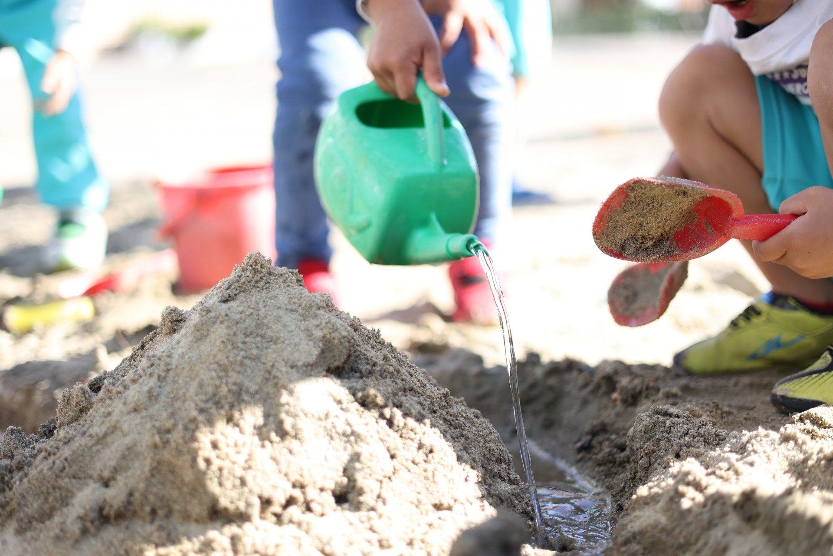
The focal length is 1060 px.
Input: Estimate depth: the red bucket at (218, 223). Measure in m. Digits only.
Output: 1.487
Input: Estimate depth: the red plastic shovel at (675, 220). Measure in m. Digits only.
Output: 0.948
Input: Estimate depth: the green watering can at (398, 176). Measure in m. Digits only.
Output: 1.029
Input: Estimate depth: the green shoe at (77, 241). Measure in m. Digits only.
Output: 1.675
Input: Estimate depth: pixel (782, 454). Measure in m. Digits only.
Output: 0.869
